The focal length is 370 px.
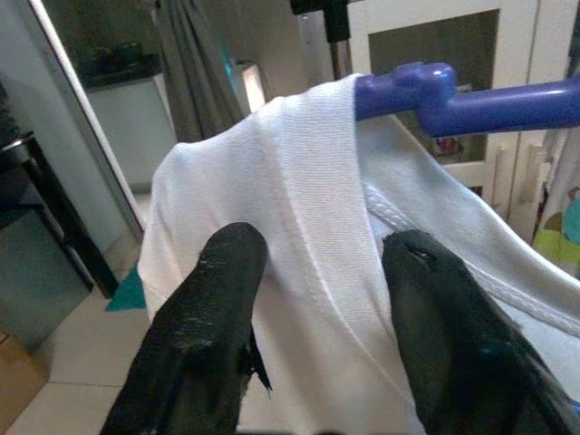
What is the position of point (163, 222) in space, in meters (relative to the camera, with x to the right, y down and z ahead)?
(-0.047, 0.001, 0.133)

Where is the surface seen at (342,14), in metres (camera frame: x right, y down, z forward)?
(0.043, -0.179, 0.322)

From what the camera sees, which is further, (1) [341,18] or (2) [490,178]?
(2) [490,178]

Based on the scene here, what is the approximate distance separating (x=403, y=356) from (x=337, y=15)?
0.316m

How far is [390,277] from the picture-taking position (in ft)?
0.305

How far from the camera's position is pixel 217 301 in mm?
67

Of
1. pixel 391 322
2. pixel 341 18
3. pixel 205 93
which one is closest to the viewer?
pixel 391 322

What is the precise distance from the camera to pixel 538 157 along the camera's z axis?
84.5 centimetres

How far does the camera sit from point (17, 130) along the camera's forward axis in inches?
41.32

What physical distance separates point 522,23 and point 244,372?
0.897 m

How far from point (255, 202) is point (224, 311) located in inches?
1.83

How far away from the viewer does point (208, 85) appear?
100.8 cm

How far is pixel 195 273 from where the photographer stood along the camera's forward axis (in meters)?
0.074

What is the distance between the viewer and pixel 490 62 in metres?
0.777

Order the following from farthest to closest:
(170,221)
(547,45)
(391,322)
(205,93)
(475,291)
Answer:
(205,93) → (547,45) → (170,221) → (391,322) → (475,291)

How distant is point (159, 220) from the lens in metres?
0.135

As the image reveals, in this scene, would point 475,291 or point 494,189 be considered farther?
point 494,189

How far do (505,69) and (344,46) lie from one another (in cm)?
60.7

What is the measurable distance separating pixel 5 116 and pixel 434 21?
1126 millimetres

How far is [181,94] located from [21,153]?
0.491 meters

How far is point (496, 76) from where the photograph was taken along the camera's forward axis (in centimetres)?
77.6

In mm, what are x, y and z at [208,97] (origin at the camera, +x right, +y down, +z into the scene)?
(-232, -333, 1015)

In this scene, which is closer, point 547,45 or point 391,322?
point 391,322
